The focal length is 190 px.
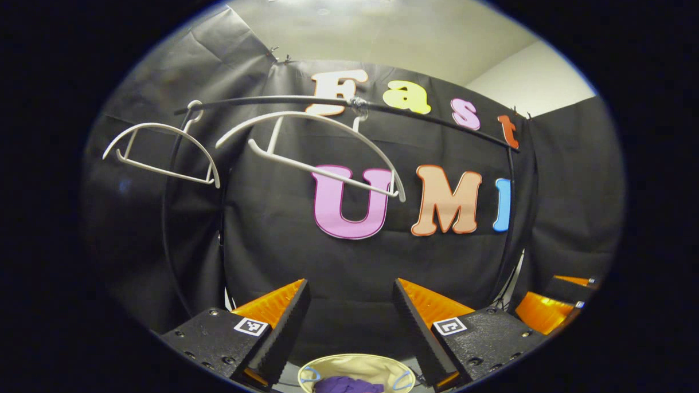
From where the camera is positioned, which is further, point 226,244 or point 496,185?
point 496,185

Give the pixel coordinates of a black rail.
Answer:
(425, 114)

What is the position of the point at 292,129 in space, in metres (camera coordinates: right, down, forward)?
(-0.233, -0.308, 0.675)

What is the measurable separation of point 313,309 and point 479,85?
2.71m

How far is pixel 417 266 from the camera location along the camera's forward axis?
2.020 ft

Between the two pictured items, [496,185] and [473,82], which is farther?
[473,82]

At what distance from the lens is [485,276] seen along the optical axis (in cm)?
59.2

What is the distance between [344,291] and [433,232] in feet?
1.36

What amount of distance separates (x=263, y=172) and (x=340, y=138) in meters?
0.33

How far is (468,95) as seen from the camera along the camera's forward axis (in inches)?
29.06

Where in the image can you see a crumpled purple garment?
(342, 386)

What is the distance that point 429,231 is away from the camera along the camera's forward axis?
624 mm

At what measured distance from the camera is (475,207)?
631mm

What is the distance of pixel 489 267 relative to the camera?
0.60 metres

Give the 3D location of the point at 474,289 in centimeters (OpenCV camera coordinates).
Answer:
(56.4, 47.5, 58.3)

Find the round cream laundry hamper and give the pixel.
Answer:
(352, 366)

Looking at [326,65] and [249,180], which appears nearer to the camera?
[249,180]

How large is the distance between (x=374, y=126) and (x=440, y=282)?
0.76 meters

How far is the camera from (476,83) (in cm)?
138.4

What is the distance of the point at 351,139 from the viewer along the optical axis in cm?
67.0
